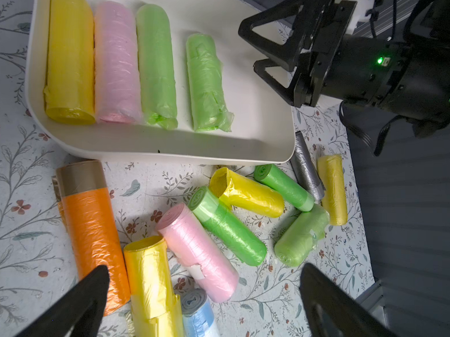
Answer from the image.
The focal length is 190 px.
Prompt: If the gripper moves 200 mm straight forward, do its fingertips undershoot the position level with the grey roll at <304, 168>?
Response: Yes

Prompt: In the camera image, which side of the pink roll at <117, 61> is the gripper on: left or right?
Response: right

Prompt: Of the green roll at <155, 63> and the orange roll at <91, 231>, which one is closer to the gripper's fingertips?
Response: orange roll

